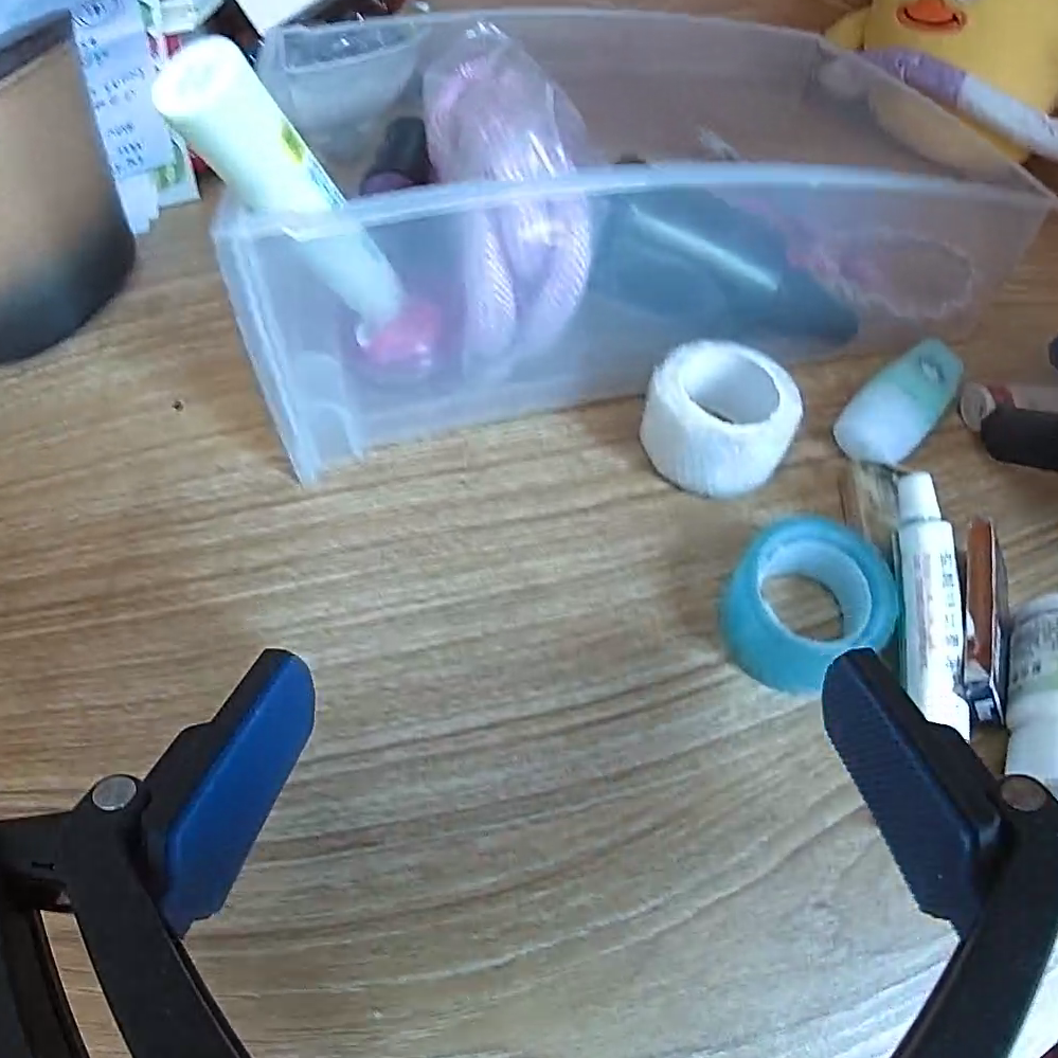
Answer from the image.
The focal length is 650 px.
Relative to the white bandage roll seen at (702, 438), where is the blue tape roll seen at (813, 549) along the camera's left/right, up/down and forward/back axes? right: 0.026 m; down: 0.026 m; back: 0.009 m
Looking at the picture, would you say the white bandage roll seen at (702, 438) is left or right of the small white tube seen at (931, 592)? left
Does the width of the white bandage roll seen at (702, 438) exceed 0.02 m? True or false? true
